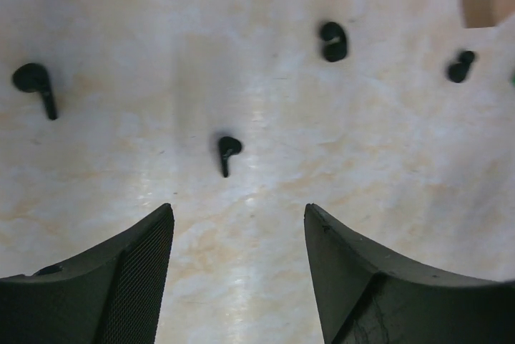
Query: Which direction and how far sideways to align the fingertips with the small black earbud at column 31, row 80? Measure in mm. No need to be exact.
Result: Left by 111mm
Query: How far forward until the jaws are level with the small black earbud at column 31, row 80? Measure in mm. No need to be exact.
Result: 60mm
